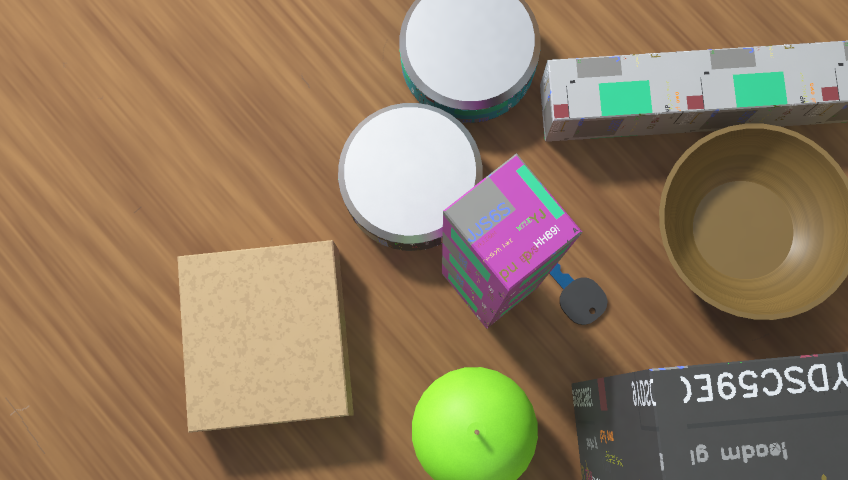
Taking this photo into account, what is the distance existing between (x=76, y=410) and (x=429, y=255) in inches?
9.09

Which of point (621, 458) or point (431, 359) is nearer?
point (621, 458)

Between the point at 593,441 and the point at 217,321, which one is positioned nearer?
the point at 593,441

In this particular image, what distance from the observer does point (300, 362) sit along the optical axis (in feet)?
1.783

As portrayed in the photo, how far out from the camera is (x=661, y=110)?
55.5cm

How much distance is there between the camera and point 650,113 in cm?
55.5

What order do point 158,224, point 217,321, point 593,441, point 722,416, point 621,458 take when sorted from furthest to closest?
1. point 158,224
2. point 217,321
3. point 593,441
4. point 621,458
5. point 722,416

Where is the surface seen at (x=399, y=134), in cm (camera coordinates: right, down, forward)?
(-1.4, -6.2, 56.5)

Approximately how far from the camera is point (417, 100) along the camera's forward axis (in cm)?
60.1

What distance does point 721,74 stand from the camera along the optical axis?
0.558 m

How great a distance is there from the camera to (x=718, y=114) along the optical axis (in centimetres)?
56.3

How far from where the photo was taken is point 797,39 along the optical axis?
0.608 meters

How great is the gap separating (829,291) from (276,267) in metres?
0.315

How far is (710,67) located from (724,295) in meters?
0.133

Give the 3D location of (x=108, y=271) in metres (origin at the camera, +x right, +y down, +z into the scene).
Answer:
(-0.193, 0.019, 0.590)

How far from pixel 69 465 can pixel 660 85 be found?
0.412 meters

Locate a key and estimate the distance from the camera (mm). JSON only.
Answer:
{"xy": [579, 297], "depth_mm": 579}

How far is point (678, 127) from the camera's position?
0.585m

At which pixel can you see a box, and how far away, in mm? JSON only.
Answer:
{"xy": [503, 240], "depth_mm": 395}
